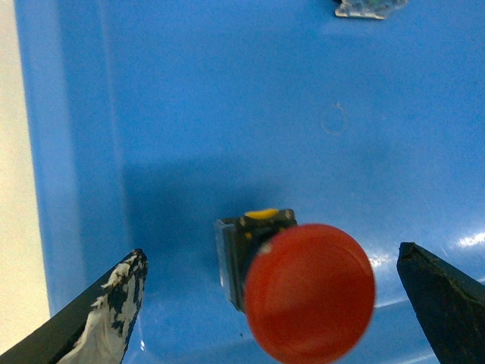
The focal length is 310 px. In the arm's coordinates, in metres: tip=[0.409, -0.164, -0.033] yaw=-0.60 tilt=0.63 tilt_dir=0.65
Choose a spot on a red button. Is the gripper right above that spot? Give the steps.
Red button: at (309, 302)
Going straight down, the gripper lands at: (276, 260)
Offset right in the picture ≈ 0.002 m
Offset up in the picture ≈ -0.007 m
Picture right, in the arm's axes = (cos(yaw), sin(yaw)) = (cos(-0.60), sin(-0.60)) = (0.825, -0.565)
Picture up, in the arm's axes = (-sin(yaw), cos(yaw)) = (0.565, 0.825)
Move = offset right · picture right + offset up · picture up = 0.002 · (0.825, -0.565) + (-0.007) · (0.565, 0.825) = (-0.002, -0.007) m
Goal = tip + move = (0.409, -0.164) + (-0.002, -0.007) = (0.407, -0.171) m
Distance to move = √((-0.002)² + (-0.007)²) = 0.007 m
Lined up (within 0.02 m)? 0.007 < 0.02, so yes
